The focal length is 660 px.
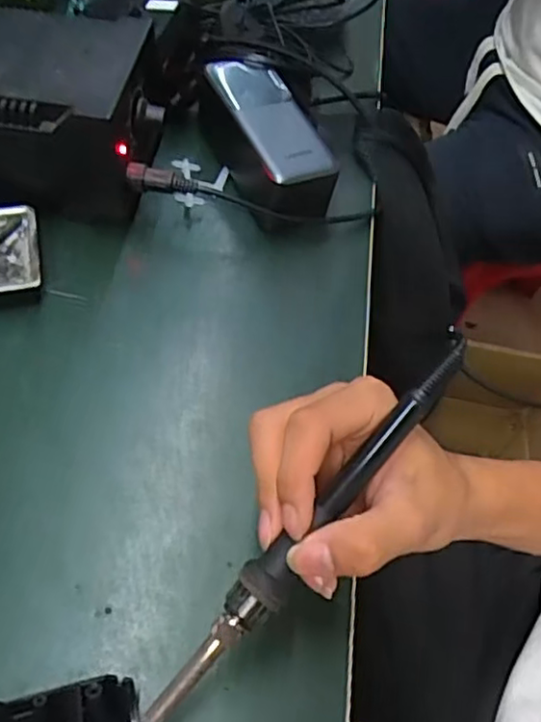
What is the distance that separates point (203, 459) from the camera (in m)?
0.36

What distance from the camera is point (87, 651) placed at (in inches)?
12.17

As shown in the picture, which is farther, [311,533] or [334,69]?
[334,69]

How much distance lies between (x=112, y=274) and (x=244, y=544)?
0.632ft

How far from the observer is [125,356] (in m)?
0.39

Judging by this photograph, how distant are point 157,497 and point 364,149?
1.012 ft

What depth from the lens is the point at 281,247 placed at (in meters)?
0.45

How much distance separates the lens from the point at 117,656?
310mm

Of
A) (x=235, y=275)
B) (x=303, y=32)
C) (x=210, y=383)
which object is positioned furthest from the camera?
(x=303, y=32)

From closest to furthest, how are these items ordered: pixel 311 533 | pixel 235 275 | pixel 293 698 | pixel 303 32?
pixel 311 533, pixel 293 698, pixel 235 275, pixel 303 32

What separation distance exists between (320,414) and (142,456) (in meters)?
0.13

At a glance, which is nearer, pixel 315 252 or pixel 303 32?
pixel 315 252

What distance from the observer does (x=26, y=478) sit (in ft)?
1.14

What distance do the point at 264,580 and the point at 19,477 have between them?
0.490 ft

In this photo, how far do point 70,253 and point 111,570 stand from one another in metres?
0.21

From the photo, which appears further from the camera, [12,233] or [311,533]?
[12,233]

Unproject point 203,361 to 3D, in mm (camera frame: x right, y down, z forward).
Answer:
(-40, 0, 398)

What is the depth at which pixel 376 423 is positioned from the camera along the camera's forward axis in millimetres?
296

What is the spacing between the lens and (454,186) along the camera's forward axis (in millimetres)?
747

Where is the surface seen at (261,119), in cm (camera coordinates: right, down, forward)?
(-0.6, -16.6, 44.1)

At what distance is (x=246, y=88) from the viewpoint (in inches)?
17.95

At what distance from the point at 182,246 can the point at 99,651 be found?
251mm

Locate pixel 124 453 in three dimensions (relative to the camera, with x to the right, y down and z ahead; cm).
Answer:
(-7.9, 5.0, 36.0)
